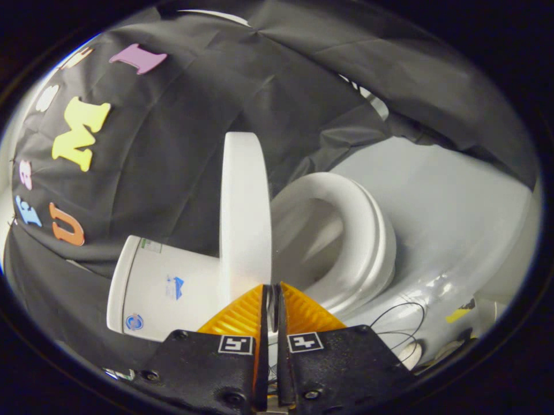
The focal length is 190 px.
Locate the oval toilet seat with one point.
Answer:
(355,242)

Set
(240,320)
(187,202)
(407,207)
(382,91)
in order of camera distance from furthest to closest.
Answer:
1. (187,202)
2. (407,207)
3. (382,91)
4. (240,320)

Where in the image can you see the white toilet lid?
[244, 213]

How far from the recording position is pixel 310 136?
91.7 centimetres

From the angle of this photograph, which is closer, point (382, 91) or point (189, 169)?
point (382, 91)

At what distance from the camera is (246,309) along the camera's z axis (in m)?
0.098

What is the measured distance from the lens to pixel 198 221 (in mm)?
1042

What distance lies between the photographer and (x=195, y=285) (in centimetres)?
43.2

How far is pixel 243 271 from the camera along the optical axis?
5.11 inches

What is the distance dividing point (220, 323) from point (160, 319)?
0.411 meters

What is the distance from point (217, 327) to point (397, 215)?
0.620m

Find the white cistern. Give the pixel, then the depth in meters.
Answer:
(164, 291), 0.377 meters

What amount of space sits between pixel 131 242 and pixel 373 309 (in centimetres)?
76.9

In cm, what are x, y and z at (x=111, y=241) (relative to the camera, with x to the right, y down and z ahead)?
(-106.3, 24.6, 81.1)

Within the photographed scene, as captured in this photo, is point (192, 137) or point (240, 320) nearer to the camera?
point (240, 320)

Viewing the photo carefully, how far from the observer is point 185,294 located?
1.298 ft

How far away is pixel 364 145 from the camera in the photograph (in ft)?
2.581

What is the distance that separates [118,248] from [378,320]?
1.432 m

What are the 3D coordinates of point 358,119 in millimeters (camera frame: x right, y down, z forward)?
(390, -478, 720)

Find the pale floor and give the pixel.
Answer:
(447, 219)

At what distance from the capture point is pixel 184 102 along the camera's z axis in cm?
63.0
